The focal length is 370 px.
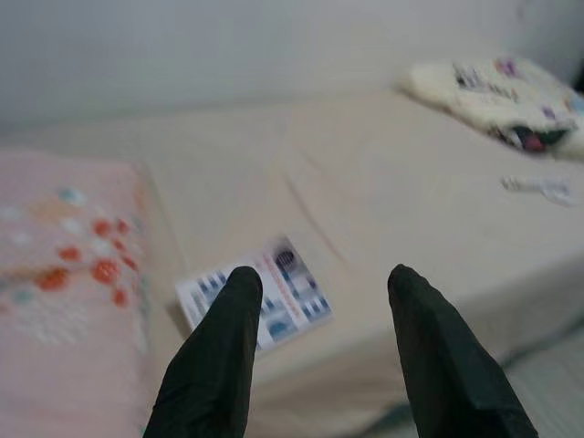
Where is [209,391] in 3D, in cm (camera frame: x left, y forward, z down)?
(1.4, 6.1, 2.9)

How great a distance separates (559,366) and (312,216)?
2.747ft

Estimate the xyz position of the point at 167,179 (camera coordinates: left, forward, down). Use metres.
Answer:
(0.277, 0.802, -0.082)

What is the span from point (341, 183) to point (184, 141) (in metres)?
0.404

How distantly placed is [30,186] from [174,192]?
26.4 cm

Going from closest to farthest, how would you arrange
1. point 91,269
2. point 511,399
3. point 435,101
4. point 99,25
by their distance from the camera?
point 511,399 → point 91,269 → point 99,25 → point 435,101

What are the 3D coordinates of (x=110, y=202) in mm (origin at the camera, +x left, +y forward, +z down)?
(293, 587, -24)

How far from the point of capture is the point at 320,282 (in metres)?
0.604

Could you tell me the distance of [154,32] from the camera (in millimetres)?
929

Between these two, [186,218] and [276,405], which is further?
[186,218]

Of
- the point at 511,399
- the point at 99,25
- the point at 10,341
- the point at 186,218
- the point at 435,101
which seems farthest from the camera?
the point at 435,101

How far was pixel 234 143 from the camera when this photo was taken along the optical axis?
3.023 ft

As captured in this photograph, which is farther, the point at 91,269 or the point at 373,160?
the point at 373,160

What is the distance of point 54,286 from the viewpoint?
422mm

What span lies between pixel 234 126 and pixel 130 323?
25.92 inches

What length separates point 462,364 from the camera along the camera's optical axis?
2.61 inches

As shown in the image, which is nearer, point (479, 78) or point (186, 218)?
point (186, 218)

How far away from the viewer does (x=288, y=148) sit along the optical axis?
0.921 meters

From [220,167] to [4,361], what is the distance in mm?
566

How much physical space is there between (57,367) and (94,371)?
1.35 inches

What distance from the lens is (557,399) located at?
923mm

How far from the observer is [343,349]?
52.7 cm

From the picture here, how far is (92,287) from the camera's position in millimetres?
447
